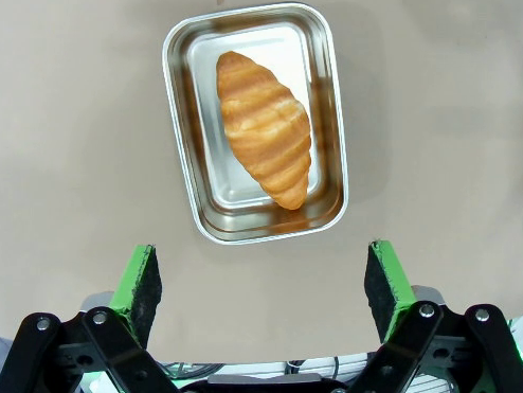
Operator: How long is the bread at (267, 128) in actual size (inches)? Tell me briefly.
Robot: Probably 4.6 inches.
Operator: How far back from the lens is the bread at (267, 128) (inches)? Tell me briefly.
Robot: Estimated at 11.7 inches.
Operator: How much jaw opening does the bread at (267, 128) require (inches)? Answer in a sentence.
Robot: I'd say 2.6 inches.
